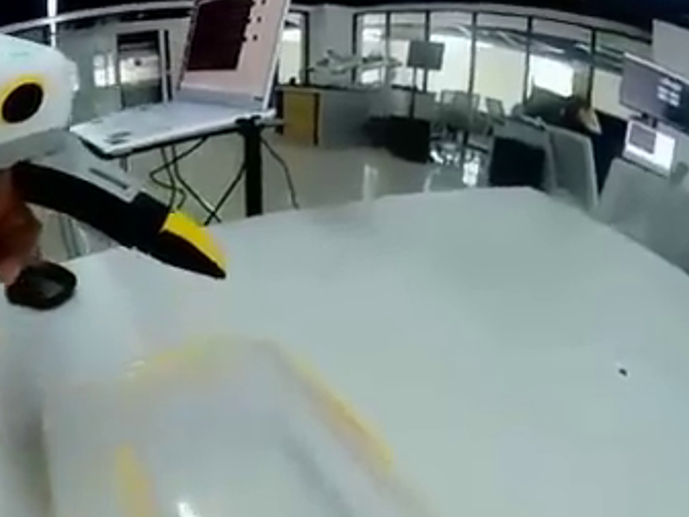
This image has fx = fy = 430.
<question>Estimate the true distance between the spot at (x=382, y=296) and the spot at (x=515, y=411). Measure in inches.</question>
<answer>7.4</answer>
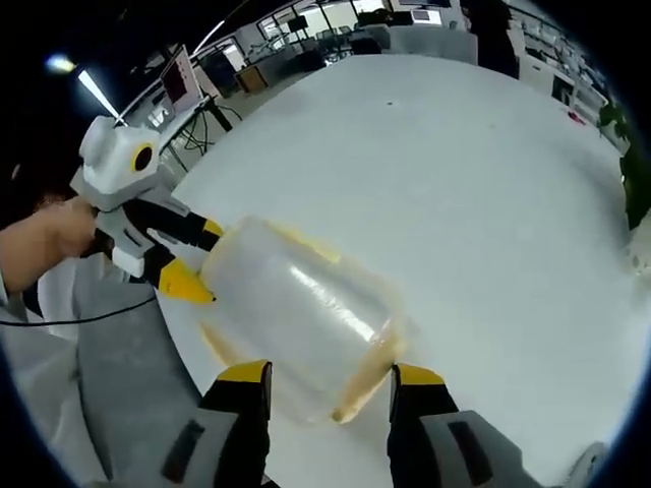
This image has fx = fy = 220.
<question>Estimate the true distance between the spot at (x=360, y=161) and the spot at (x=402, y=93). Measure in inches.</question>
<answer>10.7</answer>
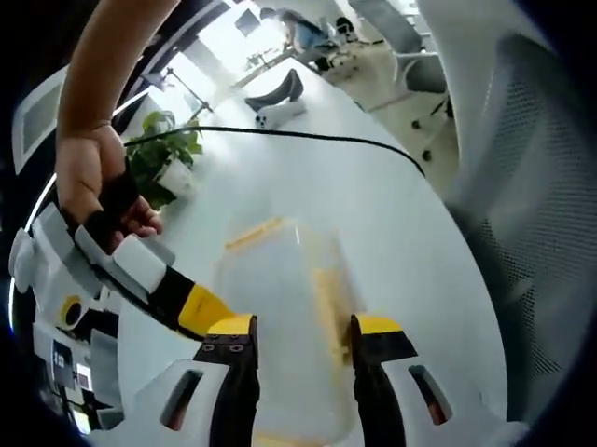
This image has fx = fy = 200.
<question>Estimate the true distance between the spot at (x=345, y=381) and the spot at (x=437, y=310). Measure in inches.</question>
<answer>3.9</answer>
